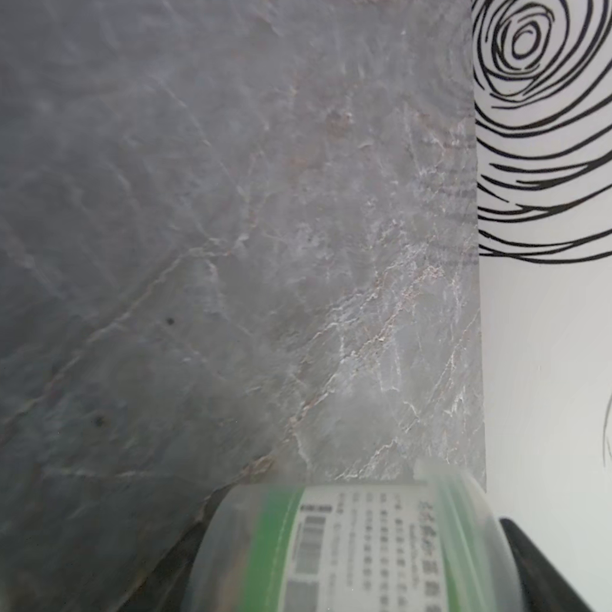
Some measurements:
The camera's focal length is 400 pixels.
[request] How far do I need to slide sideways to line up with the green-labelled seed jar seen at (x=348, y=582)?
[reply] Left 0.001 metres
